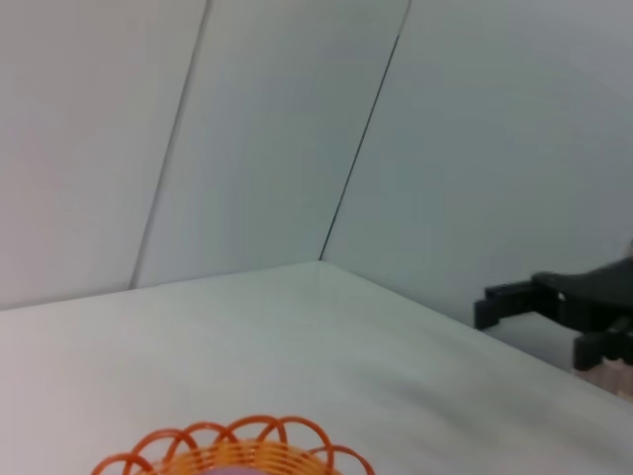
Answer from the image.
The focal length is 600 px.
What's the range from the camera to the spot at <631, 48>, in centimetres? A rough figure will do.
74 centimetres
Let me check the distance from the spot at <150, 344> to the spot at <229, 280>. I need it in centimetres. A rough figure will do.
21 centimetres
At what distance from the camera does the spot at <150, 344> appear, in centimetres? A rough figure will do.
48 centimetres
